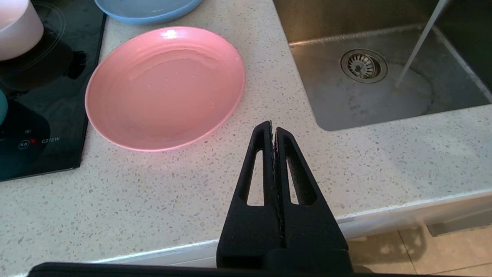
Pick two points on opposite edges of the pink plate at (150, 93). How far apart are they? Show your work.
Physical span ≈ 20.6 cm
Edge pixels: (87, 114), (243, 63)
Span in the image = sqrt((243 - 87)^2 + (114 - 63)^2) = 164 px
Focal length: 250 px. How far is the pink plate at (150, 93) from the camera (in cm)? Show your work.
Distance = focal length * physical span / span in the image = 250 * 20.6 / 164 = 31.4 cm
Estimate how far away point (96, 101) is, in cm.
32.0
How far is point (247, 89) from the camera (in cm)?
34.0
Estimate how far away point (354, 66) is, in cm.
62.6
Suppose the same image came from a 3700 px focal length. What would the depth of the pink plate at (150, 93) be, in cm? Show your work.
Distance = focal length * physical span / span in the image = 3700 * 20.6 / 164 = 464.8 cm
